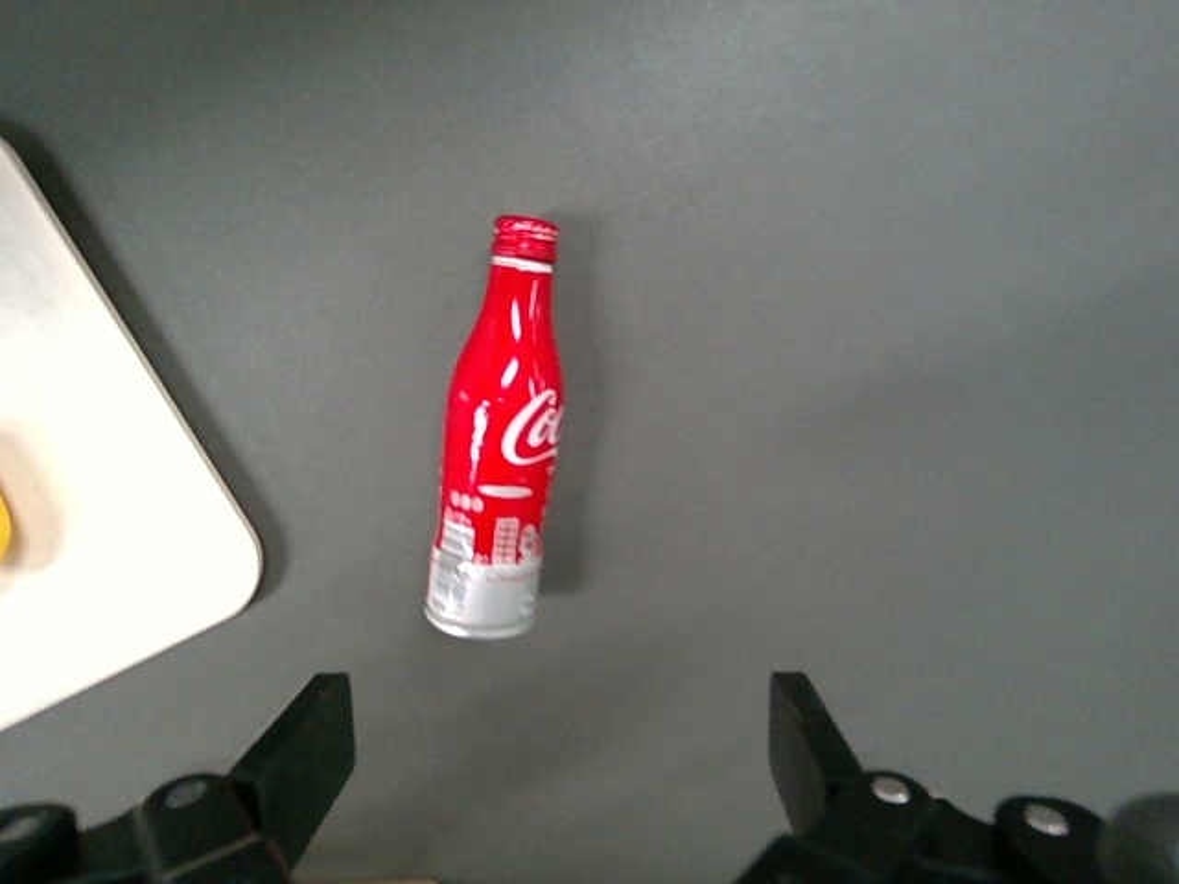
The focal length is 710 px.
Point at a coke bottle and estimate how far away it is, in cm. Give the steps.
Position in the image: (500, 452)
Edges: (479, 638), (526, 217)
Apparent span = √((526 - 479)² + (638 - 217)²) = 424 px
True span ≈ 18.5 cm
Distance from the camera = focal length · true span / apparent span = 710 · 18.5 / 424 = 31.0 cm
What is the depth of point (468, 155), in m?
0.33
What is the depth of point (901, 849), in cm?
8.2
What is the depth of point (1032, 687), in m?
0.38
